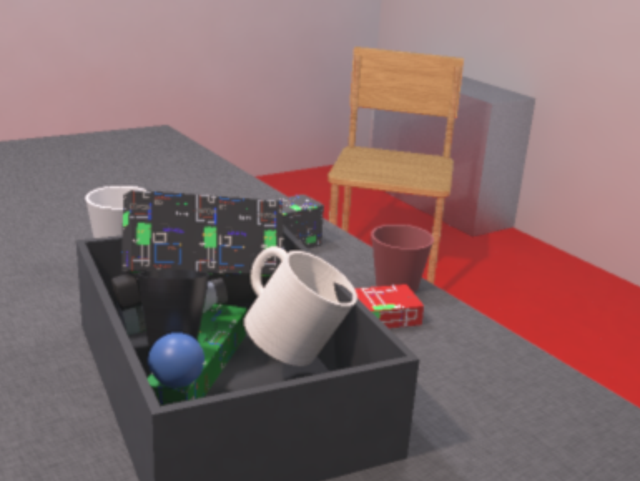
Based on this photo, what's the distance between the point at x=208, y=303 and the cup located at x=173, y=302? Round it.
5 inches.
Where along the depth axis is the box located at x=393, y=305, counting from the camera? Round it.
42 inches.
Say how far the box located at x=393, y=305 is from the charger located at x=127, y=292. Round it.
14 inches.
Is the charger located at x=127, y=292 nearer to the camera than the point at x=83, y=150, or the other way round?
The charger located at x=127, y=292.
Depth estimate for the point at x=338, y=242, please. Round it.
53 inches.
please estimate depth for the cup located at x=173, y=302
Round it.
34 inches.
